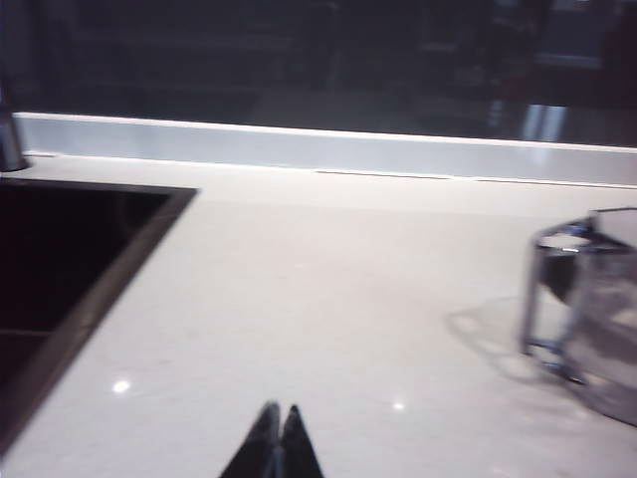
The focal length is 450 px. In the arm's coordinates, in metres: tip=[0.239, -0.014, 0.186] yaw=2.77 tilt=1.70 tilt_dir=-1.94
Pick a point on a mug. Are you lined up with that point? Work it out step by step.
Mug: at (592, 310)
Going straight down, the gripper lands: below the picture
Error right in the picture ≈ 0.152 m
Error up in the picture ≈ 0.140 m
Picture right, in the arm's axes = (cos(yaw), sin(yaw)) = (cos(2.77), sin(2.77)) = (-0.932, 0.363)
Picture up, in the arm's axes = (-sin(yaw), cos(yaw)) = (-0.363, -0.932)
Move = error right × picture right + error up × picture up = 0.152 × (-0.932, 0.363) + 0.140 × (-0.363, -0.932) = (-0.192, -0.075) m
Goal = tip + move = (0.239, -0.014) + (-0.192, -0.075) = (0.047, -0.089) m
Length of the move = √((-0.192)² + (-0.075)²) = 0.206 m
Lined up (within 0.02 m)? 0.206 ≥ 0.02, so no
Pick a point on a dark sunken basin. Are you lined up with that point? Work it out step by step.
Dark sunken basin: at (60, 270)
Going straight down, the gripper lands: below the picture
Error right in the picture ≈ -0.207 m
Error up in the picture ≈ 0.259 m
Picture right, in the arm's axes = (cos(yaw), sin(yaw)) = (cos(2.77), sin(2.77)) = (-0.932, 0.363)
Picture up, in the arm's axes = (-sin(yaw), cos(yaw)) = (-0.363, -0.932)
Move = error right × picture right + error up × picture up = -0.207 × (-0.932, 0.363) + 0.259 × (-0.363, -0.932) = (0.099, -0.317) m
Goal = tip + move = (0.239, -0.014) + (0.099, -0.317) = (0.338, -0.331) m
Length of the move = √(0.099² + (-0.317)²) = 0.332 m
Lined up (within 0.02 m)? 0.332 ≥ 0.02, so no
